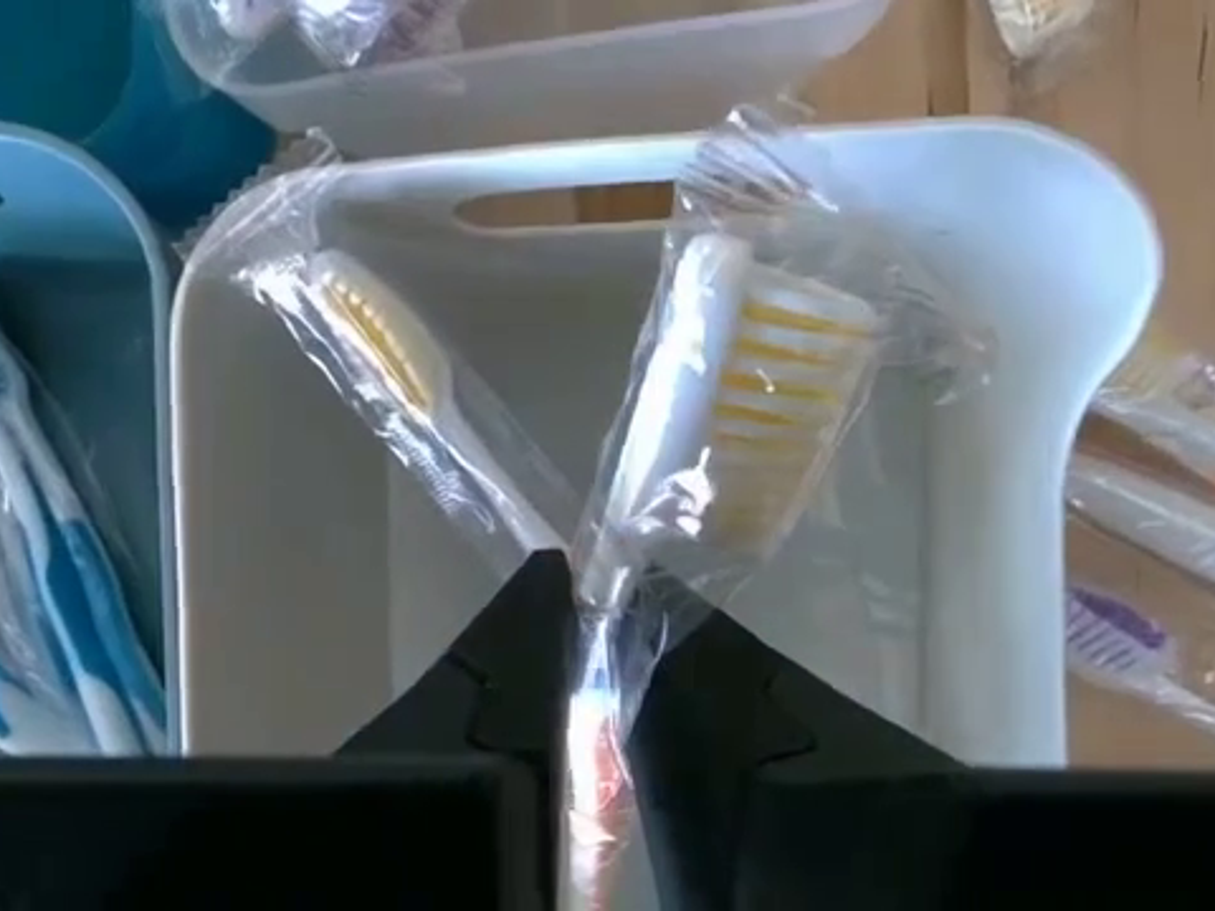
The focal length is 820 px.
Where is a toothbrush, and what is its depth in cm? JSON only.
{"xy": [1213, 545], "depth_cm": 16.4}
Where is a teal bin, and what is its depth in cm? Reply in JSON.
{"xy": [67, 67], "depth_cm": 20.3}
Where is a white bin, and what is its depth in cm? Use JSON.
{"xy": [578, 67], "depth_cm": 12.7}
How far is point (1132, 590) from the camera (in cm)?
16.8
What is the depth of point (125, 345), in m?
0.21
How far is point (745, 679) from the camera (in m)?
0.07
